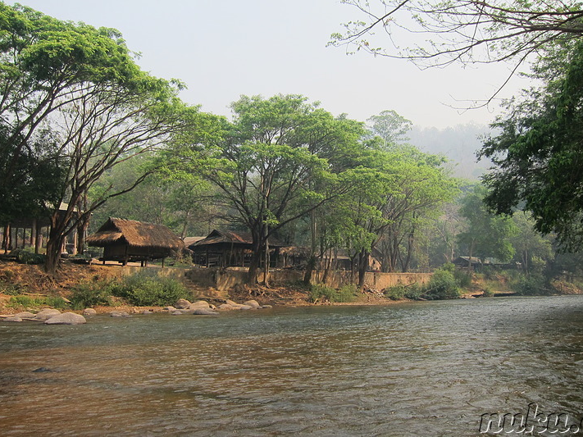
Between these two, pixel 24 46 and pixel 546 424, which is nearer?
pixel 546 424

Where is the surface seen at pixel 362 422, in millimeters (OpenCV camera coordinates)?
(756, 2162, 4894)

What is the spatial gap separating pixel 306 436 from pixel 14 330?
1155 cm

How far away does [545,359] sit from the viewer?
330 inches

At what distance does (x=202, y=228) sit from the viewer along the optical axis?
159 ft

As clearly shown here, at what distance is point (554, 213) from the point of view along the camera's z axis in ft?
25.6

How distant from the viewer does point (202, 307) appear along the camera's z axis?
2159 cm

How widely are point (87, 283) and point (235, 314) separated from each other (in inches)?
268

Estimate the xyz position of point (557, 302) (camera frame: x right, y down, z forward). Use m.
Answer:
(16.61, 5.28, 28.69)

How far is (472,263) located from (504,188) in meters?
41.7

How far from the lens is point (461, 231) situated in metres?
63.8

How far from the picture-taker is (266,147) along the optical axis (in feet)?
84.3

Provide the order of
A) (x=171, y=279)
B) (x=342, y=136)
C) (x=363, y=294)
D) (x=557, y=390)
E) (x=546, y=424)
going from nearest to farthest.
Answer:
(x=546, y=424) → (x=557, y=390) → (x=171, y=279) → (x=342, y=136) → (x=363, y=294)

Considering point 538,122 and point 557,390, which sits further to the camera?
point 538,122

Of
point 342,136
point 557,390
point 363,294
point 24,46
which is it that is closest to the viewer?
point 557,390

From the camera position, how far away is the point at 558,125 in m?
8.38

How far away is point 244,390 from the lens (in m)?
6.34

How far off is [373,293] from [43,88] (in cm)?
2637

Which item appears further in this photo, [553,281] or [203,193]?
[553,281]

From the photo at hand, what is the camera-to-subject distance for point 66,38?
1691 cm

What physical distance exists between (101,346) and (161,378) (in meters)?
3.90

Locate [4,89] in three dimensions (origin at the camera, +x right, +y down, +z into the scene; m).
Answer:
(-11.60, -5.21, 18.93)

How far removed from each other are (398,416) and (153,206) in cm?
3947
